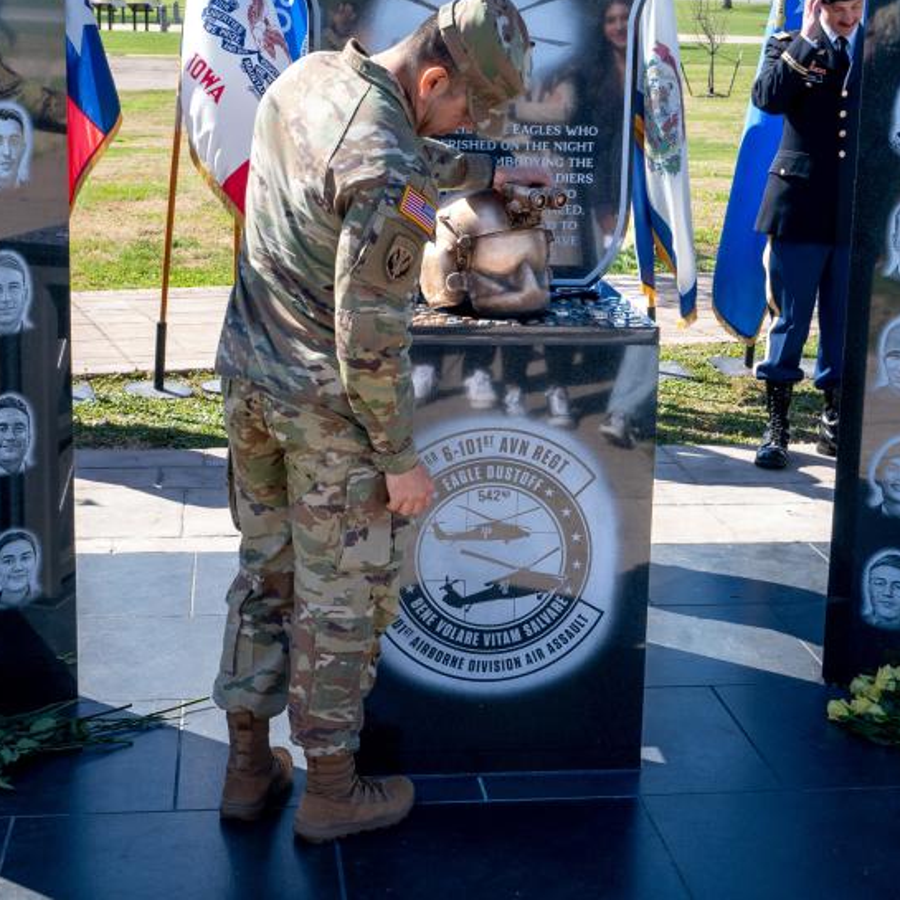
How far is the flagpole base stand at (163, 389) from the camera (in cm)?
725.8
